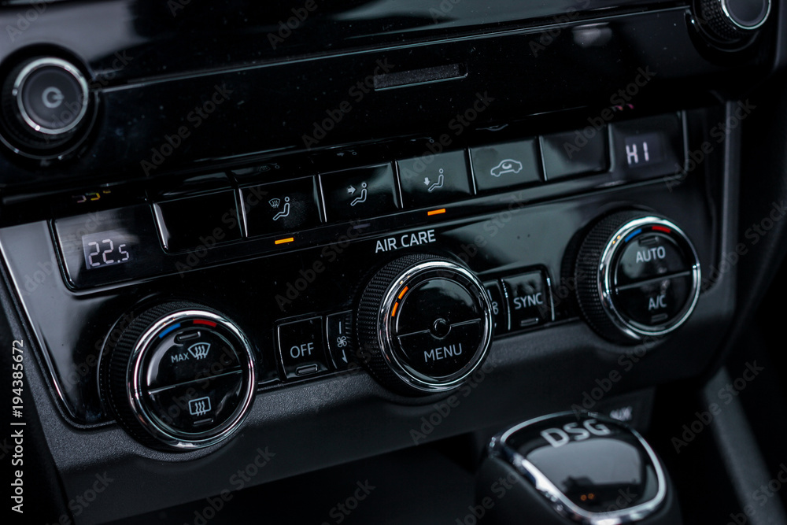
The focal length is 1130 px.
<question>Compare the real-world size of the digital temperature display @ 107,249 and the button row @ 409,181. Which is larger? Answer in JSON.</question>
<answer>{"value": "button row"}</answer>
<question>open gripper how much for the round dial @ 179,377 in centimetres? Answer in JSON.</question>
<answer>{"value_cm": 4.3}</answer>
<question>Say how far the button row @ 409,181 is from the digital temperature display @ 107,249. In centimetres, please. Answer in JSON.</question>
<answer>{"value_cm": 9.6}</answer>
